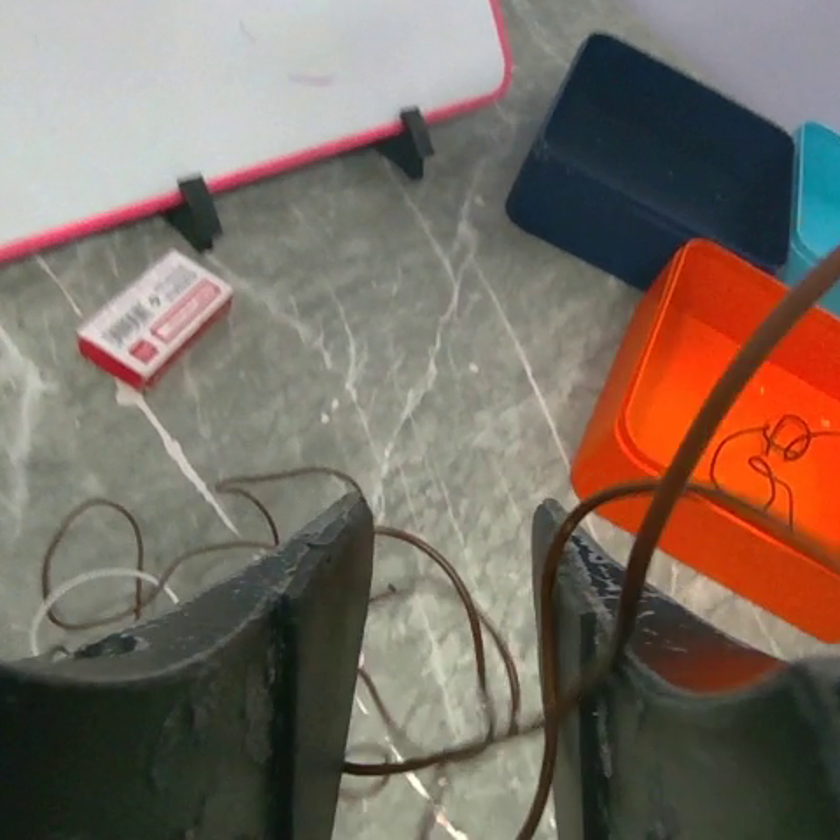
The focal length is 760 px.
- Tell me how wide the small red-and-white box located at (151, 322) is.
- about 1.7 inches
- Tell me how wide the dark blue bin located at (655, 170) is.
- about 8.0 inches
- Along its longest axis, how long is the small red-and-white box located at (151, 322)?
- about 2.8 inches
